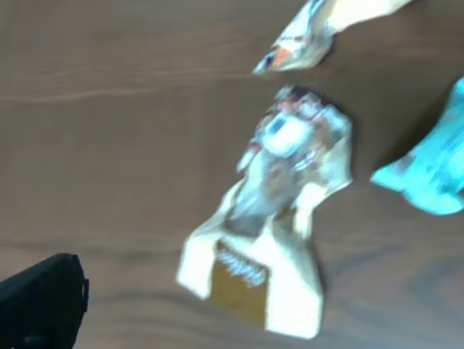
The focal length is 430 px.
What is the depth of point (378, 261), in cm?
38.8
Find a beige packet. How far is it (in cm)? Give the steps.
Location: (249, 271)
Edge pixels: (244, 316), (303, 90)
Span in the image = sqrt((303 - 244)^2 + (316 - 90)^2) = 234 px
True span: about 21.7 cm
Distance = focal length * true span / span in the image = 430 * 21.7 / 234 = 39.9 cm
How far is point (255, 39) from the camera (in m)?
0.511
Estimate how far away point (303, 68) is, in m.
0.478
